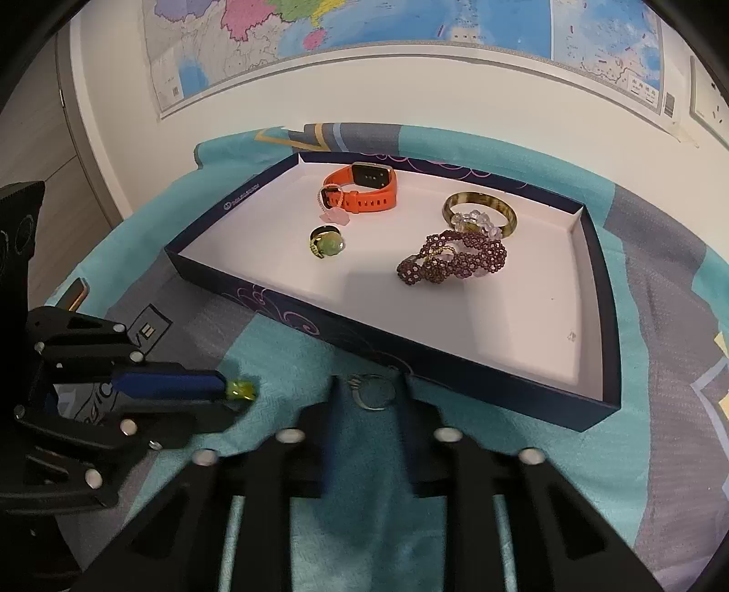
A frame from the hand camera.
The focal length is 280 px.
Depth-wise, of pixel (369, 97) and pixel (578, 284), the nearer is pixel (578, 284).
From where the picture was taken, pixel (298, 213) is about 23.1 centimeters away.
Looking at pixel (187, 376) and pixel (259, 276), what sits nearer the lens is pixel (187, 376).
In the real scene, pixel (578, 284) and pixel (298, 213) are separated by 23.4 centimeters, point to point.
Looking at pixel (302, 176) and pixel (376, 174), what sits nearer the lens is pixel (376, 174).
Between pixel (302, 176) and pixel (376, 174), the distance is 9.8 centimeters.
